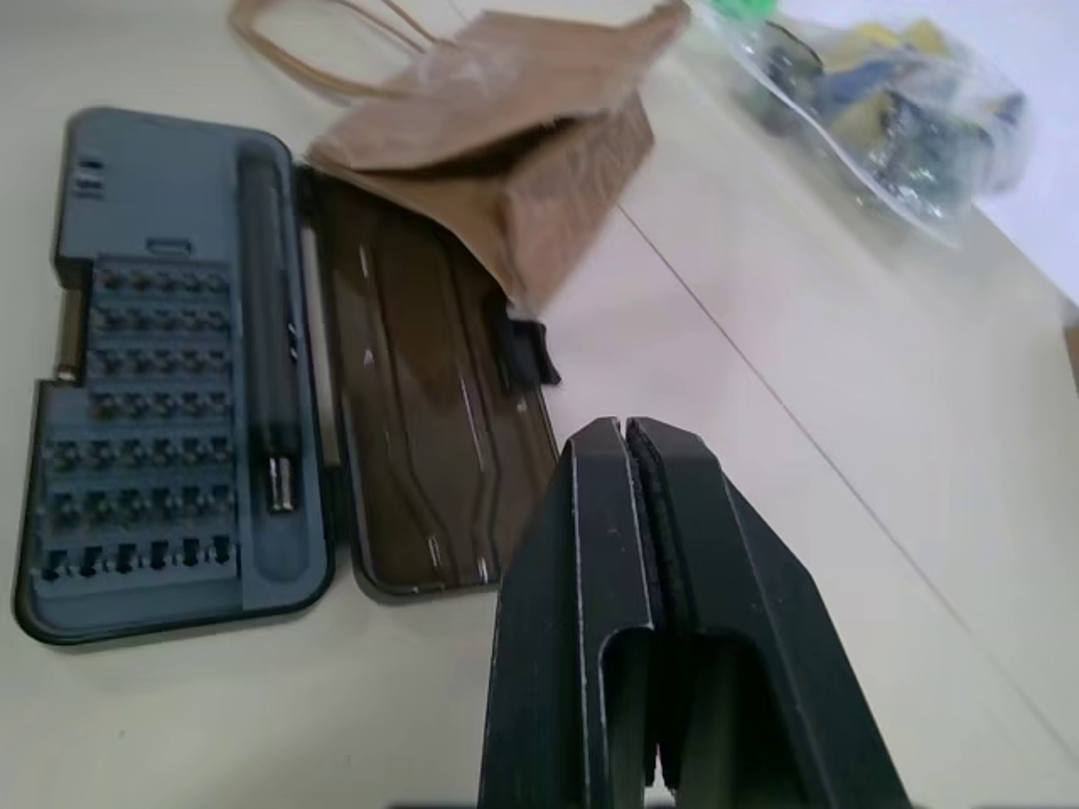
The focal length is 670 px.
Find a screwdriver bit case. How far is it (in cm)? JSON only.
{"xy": [199, 476], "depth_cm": 20.1}
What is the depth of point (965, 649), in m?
0.31
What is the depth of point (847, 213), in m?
0.48
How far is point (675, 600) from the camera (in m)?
0.06
